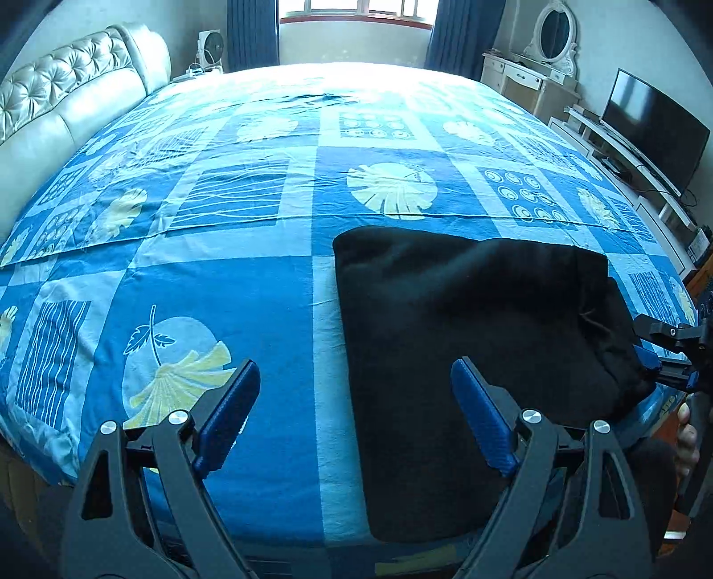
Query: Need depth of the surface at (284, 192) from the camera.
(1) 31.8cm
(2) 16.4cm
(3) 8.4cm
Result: 1
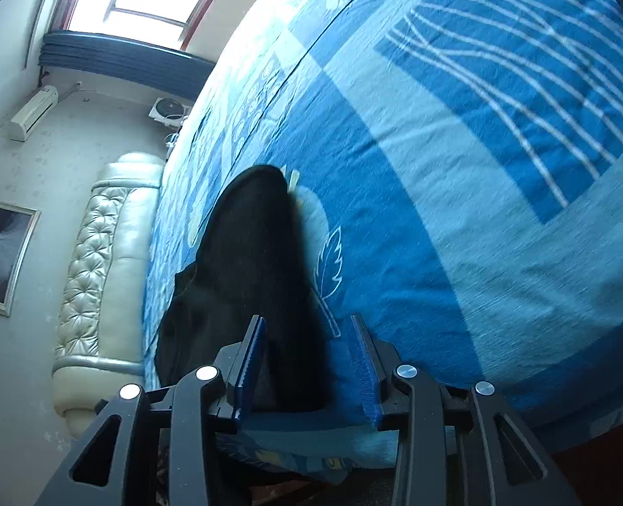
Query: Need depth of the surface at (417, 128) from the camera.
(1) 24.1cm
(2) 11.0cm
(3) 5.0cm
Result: 2
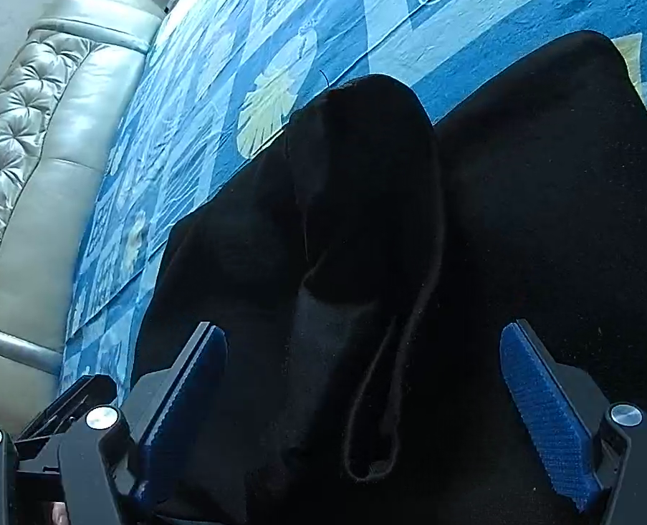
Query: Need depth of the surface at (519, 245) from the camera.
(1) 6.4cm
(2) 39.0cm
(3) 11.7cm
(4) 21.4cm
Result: 3
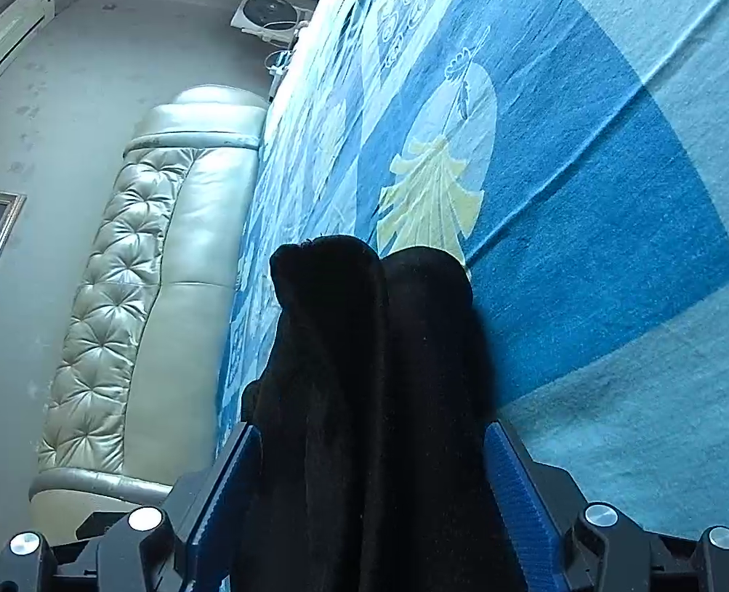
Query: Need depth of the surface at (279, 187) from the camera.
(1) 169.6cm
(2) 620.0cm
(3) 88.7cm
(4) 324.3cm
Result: 3
